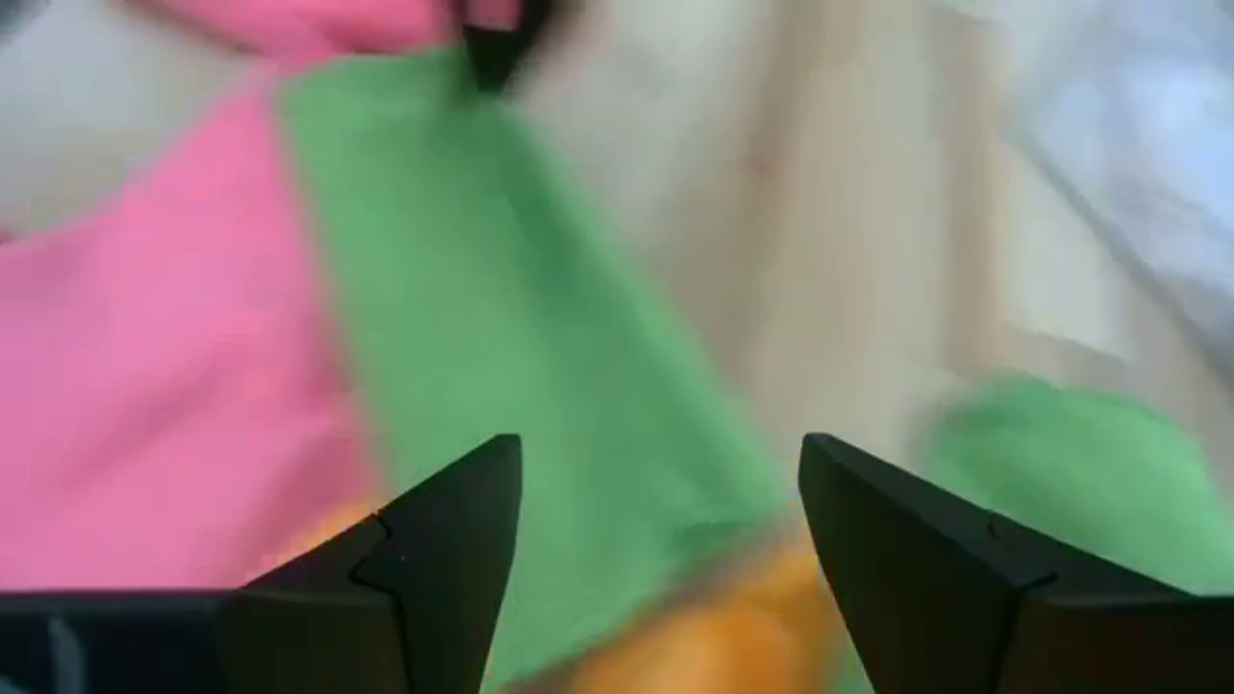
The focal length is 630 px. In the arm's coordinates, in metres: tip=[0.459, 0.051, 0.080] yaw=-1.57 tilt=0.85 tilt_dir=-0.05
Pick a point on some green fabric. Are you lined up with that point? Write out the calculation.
Green fabric: pixel (511, 336)
Spot straight below the gripper: (637, 535)
Error right in the image ≈ -0.038 m
Error up in the image ≈ 0.060 m
Image right, in the arm's axes = (cos(yaw), sin(yaw)) = (cos(-1.57), sin(-1.57)) = (0.001, -1.000)
Image up, in the arm's axes = (-sin(yaw), cos(yaw)) = (1.000, 0.001)
Move = error right × image right + error up × image up = -0.038 × (0.001, -1.000) + 0.060 × (1.000, 0.001) = (0.060, 0.038) m
Goal = tip + move = (0.459, 0.051) + (0.060, 0.038) = (0.519, 0.089) m
Distance to move = √(0.060² + 0.038²) = 0.071 m
Lined up (within 0.02 m)? 0.071 ≥ 0.02, so no
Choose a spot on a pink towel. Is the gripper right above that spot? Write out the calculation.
Pink towel: pixel (186, 455)
Spot straight below the gripper: (637, 535)
Error right in the image ≈ -0.131 m
Error up in the image ≈ 0.023 m
Image right, in the arm's axes = (cos(yaw), sin(yaw)) = (cos(-1.57), sin(-1.57)) = (0.001, -1.000)
Image up, in the arm's axes = (-sin(yaw), cos(yaw)) = (1.000, 0.001)
Move = error right × image right + error up × image up = -0.131 × (0.001, -1.000) + 0.023 × (1.000, 0.001) = (0.023, 0.131) m
Goal = tip + move = (0.459, 0.051) + (0.023, 0.131) = (0.482, 0.182) m
Distance to move = √(0.023² + 0.131²) = 0.133 m
Lined up (within 0.02 m)? 0.133 ≥ 0.02, so no
